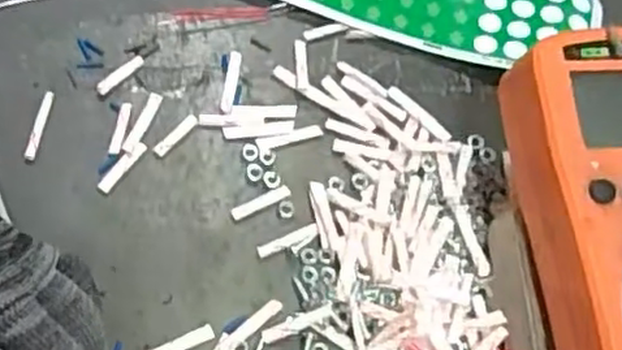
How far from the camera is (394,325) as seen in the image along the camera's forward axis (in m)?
0.302

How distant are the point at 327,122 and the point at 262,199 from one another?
47 mm

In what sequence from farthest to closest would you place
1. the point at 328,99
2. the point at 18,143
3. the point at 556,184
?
the point at 328,99 → the point at 18,143 → the point at 556,184

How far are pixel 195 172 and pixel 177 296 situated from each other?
54 millimetres

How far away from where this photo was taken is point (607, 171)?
0.892 ft

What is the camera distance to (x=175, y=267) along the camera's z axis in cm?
30.5

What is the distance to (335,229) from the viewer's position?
32.0cm

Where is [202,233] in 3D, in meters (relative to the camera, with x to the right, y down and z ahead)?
(-0.046, 0.024, 0.312)

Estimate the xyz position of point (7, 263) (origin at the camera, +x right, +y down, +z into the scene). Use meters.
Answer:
(-0.093, 0.027, 0.221)

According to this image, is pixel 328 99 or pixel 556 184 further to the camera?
pixel 328 99

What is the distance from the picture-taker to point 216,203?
0.318 metres

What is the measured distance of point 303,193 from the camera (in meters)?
0.325

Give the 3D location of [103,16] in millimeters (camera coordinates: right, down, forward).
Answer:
(-96, -74, 342)

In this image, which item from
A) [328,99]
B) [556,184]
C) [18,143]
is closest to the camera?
[556,184]

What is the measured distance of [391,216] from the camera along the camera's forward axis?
1.055ft

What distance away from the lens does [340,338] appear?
12.06 inches

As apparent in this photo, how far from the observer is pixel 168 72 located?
0.336m

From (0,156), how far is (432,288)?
183 millimetres

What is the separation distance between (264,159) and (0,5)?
0.141 meters

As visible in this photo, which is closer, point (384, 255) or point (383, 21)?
point (384, 255)

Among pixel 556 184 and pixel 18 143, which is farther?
pixel 18 143

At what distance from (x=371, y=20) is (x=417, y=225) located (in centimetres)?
10.4

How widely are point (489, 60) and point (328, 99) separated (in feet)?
0.254
